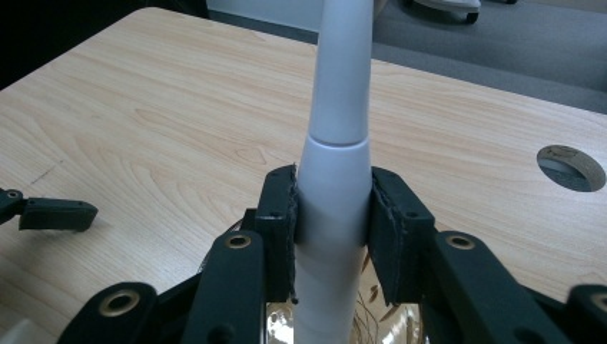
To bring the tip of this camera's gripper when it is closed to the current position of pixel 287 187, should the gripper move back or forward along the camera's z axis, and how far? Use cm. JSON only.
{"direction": "back", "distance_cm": 2.3}

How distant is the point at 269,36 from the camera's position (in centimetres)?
39.2

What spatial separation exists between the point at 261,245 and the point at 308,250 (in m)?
0.03

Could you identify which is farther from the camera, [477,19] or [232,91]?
[477,19]

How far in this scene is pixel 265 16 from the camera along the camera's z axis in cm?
143.5

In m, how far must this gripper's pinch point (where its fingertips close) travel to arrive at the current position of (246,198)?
0.14

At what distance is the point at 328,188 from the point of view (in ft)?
0.28

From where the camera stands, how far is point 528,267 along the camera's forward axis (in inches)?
8.18

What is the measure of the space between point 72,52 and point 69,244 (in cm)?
27.8

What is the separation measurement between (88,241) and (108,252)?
0.068 feet

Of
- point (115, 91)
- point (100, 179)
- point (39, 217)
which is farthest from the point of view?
point (115, 91)

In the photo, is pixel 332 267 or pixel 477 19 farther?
pixel 477 19

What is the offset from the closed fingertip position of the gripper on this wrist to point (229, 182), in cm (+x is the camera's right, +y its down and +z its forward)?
(-6.9, 0.3, 14.3)

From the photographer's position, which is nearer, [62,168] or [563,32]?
[62,168]

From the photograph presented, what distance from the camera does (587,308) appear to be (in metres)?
0.06

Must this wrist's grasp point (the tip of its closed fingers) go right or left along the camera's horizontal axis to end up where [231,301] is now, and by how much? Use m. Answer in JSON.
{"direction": "left", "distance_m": 0.021}

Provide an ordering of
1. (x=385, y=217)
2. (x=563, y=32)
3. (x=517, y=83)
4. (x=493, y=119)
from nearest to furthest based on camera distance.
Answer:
(x=385, y=217)
(x=493, y=119)
(x=517, y=83)
(x=563, y=32)

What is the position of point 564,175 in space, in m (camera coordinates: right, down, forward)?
(0.221, 0.003, 0.260)

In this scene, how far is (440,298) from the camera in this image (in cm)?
6.8

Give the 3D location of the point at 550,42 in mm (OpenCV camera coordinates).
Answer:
(1106, -578, 1380)

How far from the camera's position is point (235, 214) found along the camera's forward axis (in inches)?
9.34

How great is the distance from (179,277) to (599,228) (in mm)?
300

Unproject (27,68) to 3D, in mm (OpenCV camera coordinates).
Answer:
(-1039, -391, 1168)

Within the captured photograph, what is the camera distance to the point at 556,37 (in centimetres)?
140.0

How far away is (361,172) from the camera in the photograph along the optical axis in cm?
8.6

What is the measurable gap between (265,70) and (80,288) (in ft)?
0.85

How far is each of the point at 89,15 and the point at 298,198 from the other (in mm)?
1572
